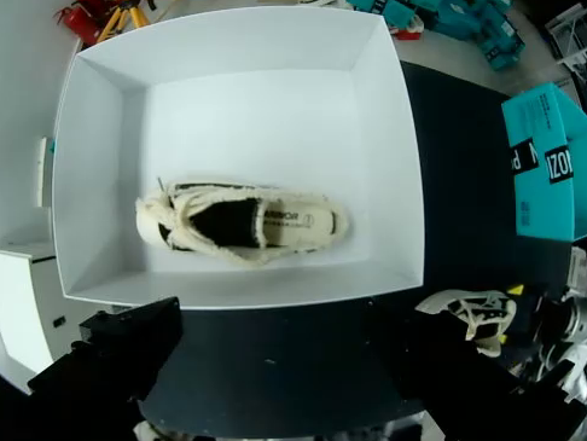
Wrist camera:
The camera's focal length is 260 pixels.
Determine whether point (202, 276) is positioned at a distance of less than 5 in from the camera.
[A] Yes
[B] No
B
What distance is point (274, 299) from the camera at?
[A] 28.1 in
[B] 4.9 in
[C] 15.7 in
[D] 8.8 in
D
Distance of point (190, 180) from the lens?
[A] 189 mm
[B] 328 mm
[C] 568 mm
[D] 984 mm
B
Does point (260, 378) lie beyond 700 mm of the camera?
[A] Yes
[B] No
B
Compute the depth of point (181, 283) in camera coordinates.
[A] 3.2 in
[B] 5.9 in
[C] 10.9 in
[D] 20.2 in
C
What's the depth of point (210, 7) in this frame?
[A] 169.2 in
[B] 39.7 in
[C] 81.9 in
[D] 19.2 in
B
